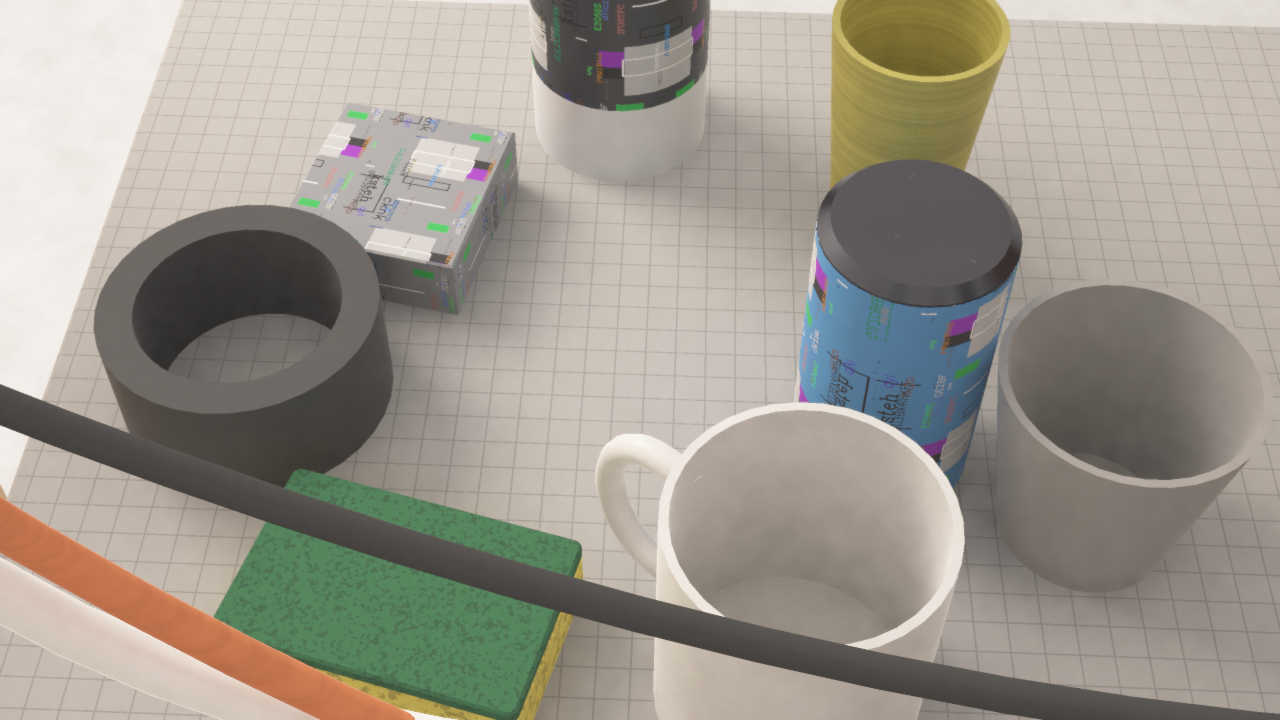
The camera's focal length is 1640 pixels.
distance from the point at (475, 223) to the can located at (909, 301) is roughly 215 mm
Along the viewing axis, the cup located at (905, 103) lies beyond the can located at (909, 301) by 89 mm.
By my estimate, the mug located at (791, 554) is 566 mm from the camera.
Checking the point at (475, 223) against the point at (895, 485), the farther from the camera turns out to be the point at (475, 223).
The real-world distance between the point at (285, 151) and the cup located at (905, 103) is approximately 283 mm.
